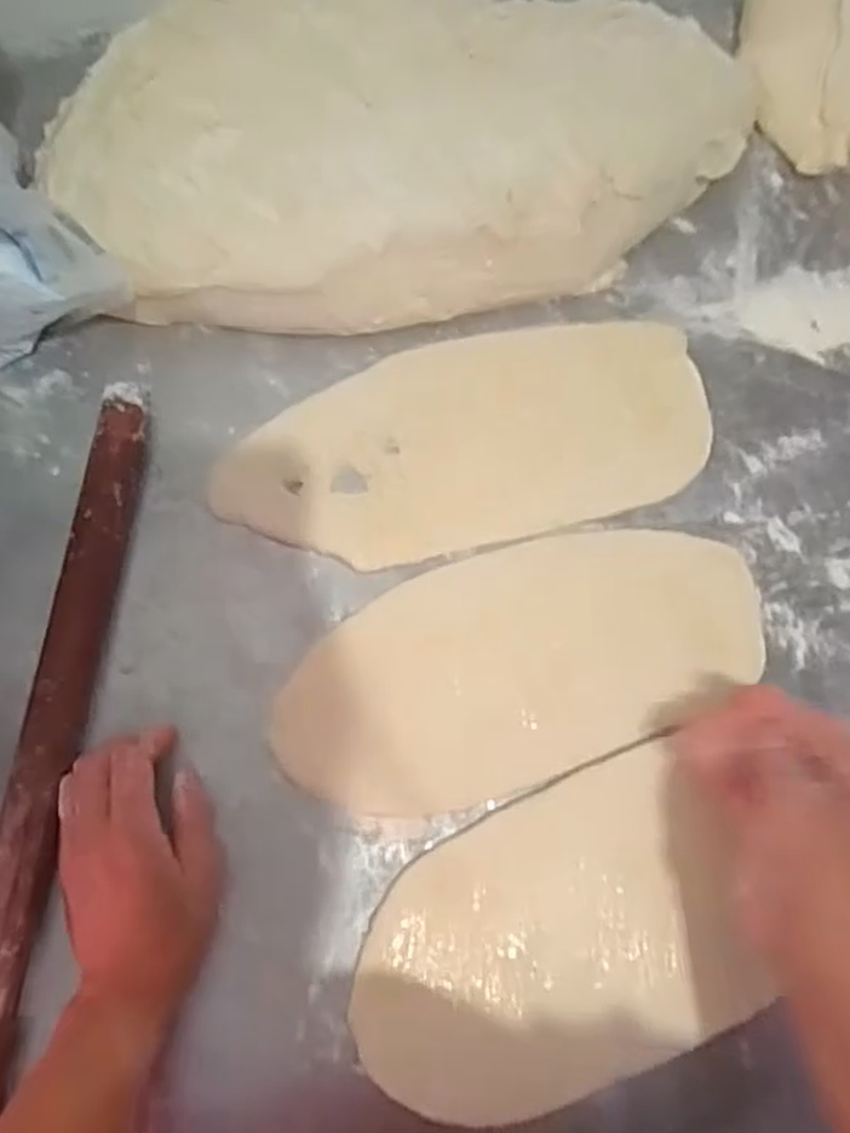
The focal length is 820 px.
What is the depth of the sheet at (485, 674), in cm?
47.3
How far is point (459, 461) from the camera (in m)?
0.499
